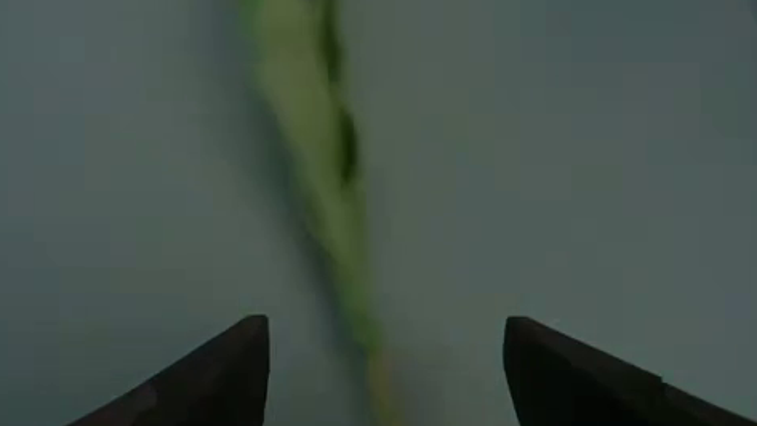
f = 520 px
The along-axis distance from the fingertips to the stem at [333, 215] works out to 1.3 in.
Getting the TCP in line with the stem at [333, 215] takes 0.5 in to the left and 0.7 in up.
